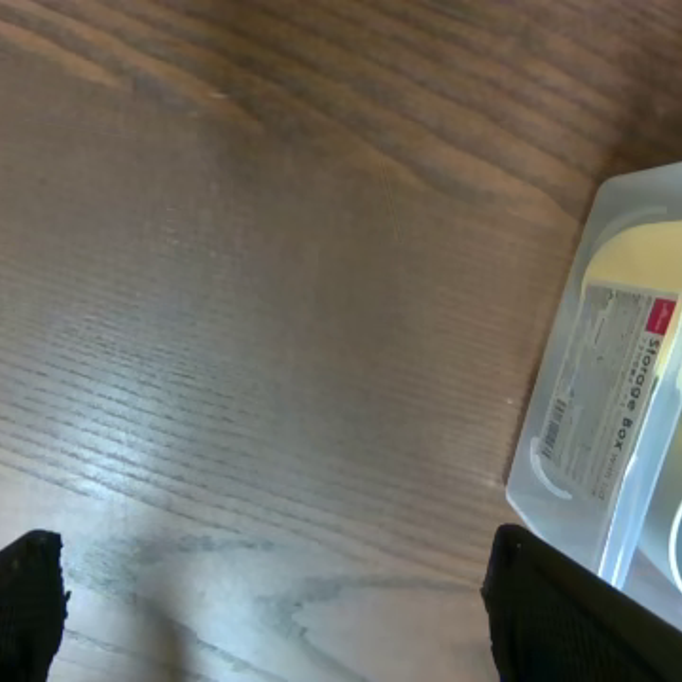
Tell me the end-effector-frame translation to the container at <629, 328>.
Shift 13.6 cm right, 2.3 cm down and 13.4 cm forward.
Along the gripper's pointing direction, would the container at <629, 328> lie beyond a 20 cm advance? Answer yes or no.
no
